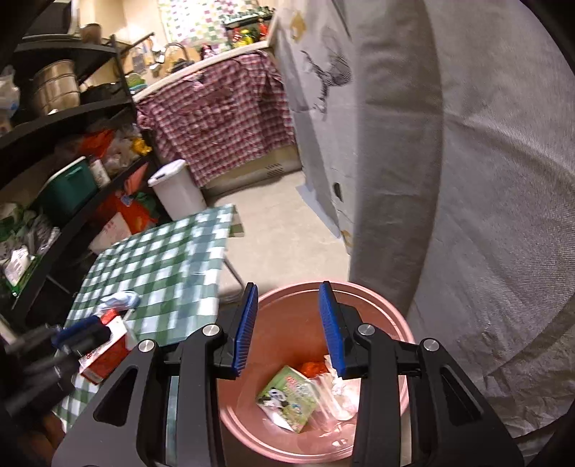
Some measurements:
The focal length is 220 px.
camera to the white lidded bin at pixel (175, 190) distance pls
No need to be exact. Answer: 1004 millimeters
Any idea how far point (173, 118) is from the green panda packet at pixel (287, 397)? No need to be exact. Answer: 1290 millimeters
Any idea how far the white lidded bin at pixel (175, 190) is from the red checked cloth at pixel (219, 119)? No need to be exact. Answer: 446 millimeters
Can you tell me which is farther away, point (426, 196) or the green panda packet at pixel (287, 397)? Answer: The green panda packet at pixel (287, 397)
How far away from the viewer does the red checked cloth at pixel (219, 119) sit? No need to be exact. Answer: 1028 millimeters
Range to the pink bin at pixel (373, 298)? No need to be exact. Answer: 268 millimeters
I want to know how far point (134, 241) is from the camera. No need to be exact. Answer: 510 millimeters
What's the spatial distance between the pink bin at pixel (373, 298) and point (308, 226)? No need to be exact. Answer: 638 millimeters
